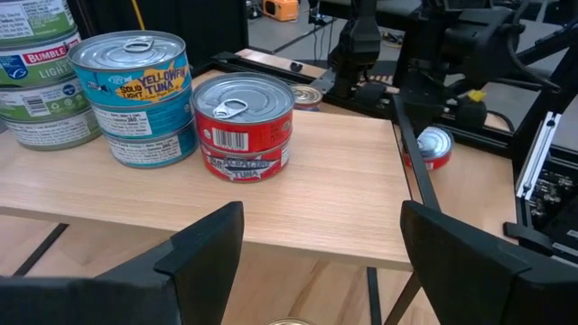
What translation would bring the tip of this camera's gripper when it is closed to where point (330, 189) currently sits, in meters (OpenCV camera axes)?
(0.024, 0.002, 0.151)

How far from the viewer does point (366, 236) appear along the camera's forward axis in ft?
0.735

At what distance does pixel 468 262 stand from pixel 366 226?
0.165 metres

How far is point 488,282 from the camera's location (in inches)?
2.50

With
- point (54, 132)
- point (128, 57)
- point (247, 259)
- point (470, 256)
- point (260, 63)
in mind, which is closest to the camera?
point (470, 256)

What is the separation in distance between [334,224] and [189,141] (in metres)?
0.153

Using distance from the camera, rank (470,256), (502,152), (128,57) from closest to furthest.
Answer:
1. (470,256)
2. (128,57)
3. (502,152)

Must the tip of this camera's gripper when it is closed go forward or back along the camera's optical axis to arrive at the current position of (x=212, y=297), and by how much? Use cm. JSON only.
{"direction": "back", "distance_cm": 3.1}

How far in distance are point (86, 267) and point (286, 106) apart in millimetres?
310

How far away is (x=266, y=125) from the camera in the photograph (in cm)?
22.6

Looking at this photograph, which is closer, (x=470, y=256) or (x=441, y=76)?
(x=470, y=256)

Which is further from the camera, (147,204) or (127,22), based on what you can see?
(127,22)

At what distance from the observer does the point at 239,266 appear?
14.02 inches

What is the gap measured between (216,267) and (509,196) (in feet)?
1.816

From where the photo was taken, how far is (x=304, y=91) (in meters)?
0.639

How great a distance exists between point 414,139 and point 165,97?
0.716 ft

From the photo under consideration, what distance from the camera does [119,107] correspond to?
0.725 ft

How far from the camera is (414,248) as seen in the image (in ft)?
0.309

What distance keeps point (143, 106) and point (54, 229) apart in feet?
0.921

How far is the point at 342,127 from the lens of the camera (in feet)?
1.108

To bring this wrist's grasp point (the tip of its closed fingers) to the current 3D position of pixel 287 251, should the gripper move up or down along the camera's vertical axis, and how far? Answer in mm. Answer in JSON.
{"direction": "down", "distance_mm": 45}

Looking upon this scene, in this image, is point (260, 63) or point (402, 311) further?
point (260, 63)

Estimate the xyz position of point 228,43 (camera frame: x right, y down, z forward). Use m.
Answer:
(-0.412, -0.804, 1.920)

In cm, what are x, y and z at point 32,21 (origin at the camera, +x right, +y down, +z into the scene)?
(-19.5, -10.9, 21.8)

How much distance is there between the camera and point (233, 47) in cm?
194.3

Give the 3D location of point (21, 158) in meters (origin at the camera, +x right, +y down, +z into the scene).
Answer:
(-0.250, -0.007, 0.267)

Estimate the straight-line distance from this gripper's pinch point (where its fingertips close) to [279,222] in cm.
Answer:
12.4
